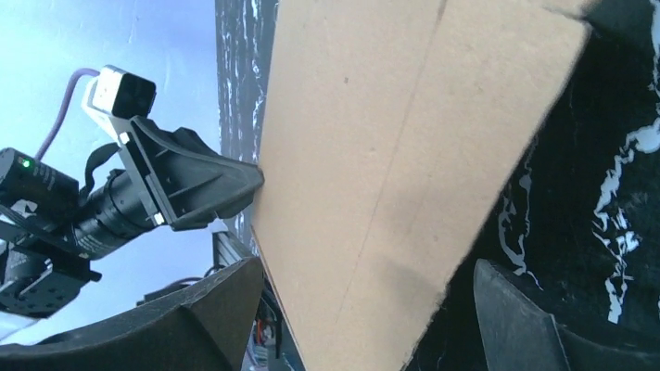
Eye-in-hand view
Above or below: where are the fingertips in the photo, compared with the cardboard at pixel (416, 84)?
The fingertips appear below the cardboard at pixel (416, 84) in the photo.

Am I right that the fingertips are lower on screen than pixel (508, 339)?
No.

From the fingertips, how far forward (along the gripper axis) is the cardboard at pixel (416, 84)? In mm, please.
62 mm forward.

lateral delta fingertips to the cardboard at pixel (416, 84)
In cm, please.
2.1 cm right, more or less.

